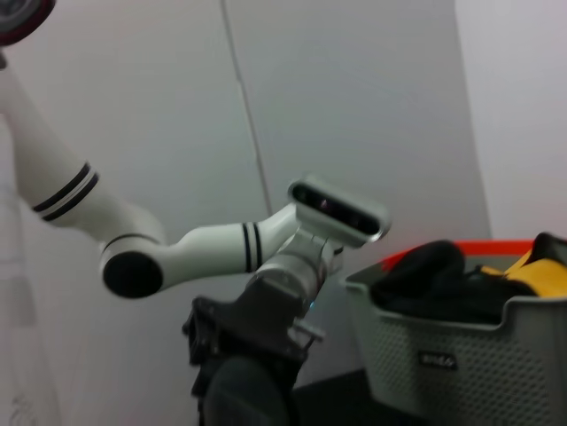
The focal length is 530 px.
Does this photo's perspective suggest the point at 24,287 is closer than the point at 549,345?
Yes

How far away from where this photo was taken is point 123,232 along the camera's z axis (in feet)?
1.816

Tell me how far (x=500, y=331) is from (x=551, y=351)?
0.172ft

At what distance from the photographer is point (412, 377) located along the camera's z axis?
710 mm

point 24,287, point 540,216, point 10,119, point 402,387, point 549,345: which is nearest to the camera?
point 24,287

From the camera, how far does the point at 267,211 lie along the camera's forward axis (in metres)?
0.854

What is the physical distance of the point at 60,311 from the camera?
0.794 metres

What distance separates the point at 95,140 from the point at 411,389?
566 mm

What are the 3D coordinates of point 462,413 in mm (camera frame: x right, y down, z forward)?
(212, 242, 663)

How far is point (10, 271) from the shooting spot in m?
0.360

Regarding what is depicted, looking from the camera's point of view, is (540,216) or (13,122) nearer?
(13,122)

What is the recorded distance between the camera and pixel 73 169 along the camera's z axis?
0.514 metres

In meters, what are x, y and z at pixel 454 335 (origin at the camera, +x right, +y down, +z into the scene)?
(0.195, 0.142, 0.639)

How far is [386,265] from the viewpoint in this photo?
2.864 ft

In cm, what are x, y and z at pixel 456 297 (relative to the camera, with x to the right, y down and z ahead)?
(20.1, 9.9, 64.7)

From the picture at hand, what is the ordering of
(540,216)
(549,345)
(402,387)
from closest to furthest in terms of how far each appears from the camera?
(549,345) < (402,387) < (540,216)

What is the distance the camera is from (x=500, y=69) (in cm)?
87.5

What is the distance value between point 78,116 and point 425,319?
56.0cm

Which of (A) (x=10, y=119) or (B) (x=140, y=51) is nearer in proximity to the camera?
(A) (x=10, y=119)

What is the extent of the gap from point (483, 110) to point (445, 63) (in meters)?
0.104

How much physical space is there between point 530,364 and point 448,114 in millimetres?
490

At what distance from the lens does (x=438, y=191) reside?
0.945 meters

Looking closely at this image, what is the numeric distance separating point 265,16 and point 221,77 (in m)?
0.119
